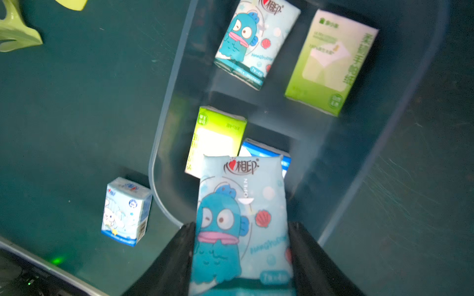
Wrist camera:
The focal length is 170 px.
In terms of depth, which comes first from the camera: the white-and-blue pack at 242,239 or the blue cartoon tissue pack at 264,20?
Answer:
In this photo, of the white-and-blue pack at 242,239 and the blue cartoon tissue pack at 264,20, the one closer to the camera is the white-and-blue pack.
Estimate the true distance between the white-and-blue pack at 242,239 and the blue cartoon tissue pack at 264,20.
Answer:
The distance of the white-and-blue pack at 242,239 from the blue cartoon tissue pack at 264,20 is about 16.5cm.
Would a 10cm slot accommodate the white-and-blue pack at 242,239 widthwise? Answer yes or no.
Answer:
Yes
